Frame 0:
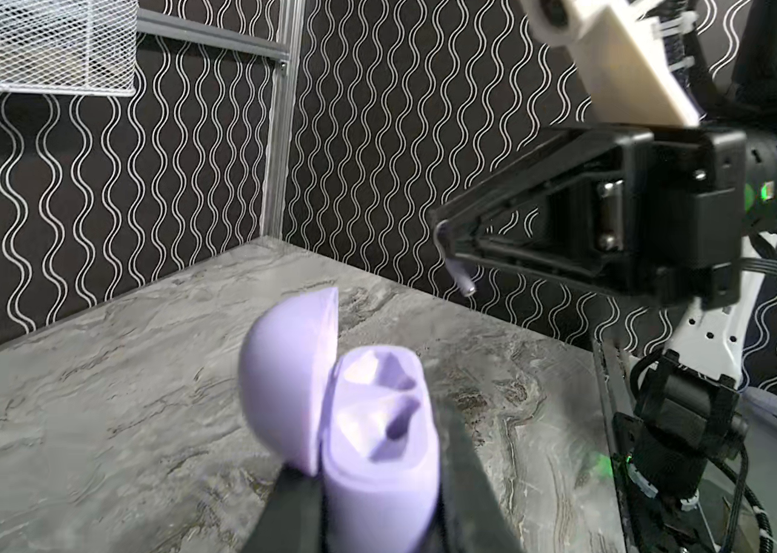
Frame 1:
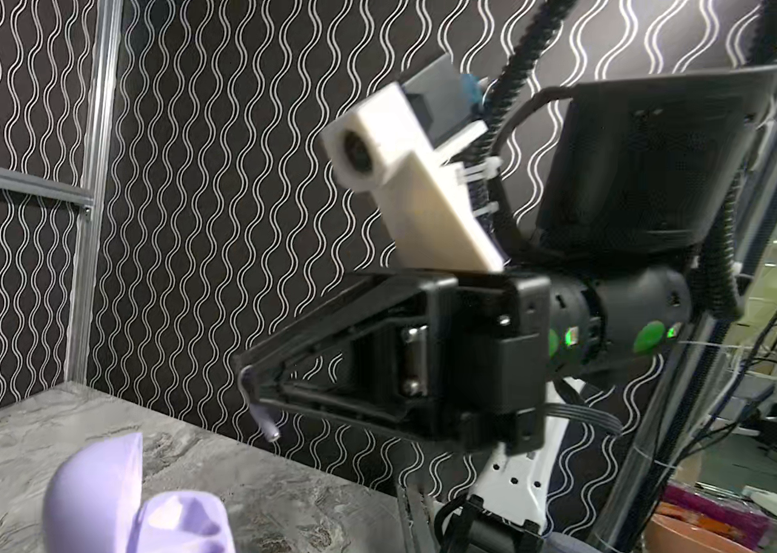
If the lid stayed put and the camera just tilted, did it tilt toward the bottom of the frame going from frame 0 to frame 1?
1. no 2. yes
1
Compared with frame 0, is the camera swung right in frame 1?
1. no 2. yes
2
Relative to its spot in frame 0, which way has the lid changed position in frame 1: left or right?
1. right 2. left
2
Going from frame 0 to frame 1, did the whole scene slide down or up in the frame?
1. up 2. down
2
